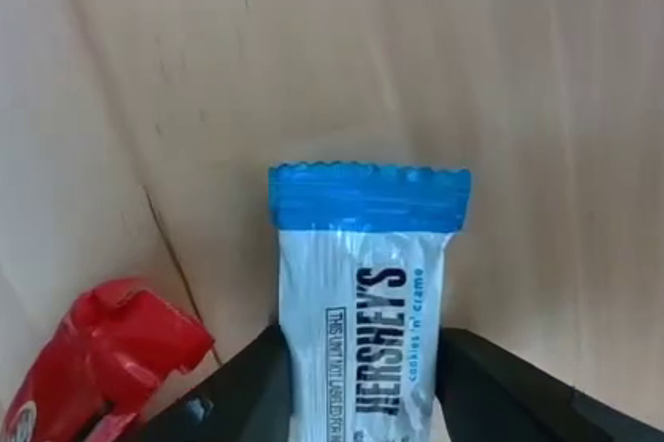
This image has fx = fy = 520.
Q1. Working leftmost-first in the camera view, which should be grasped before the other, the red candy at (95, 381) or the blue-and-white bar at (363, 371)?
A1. the red candy

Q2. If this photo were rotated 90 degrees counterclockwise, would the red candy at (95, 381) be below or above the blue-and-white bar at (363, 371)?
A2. below

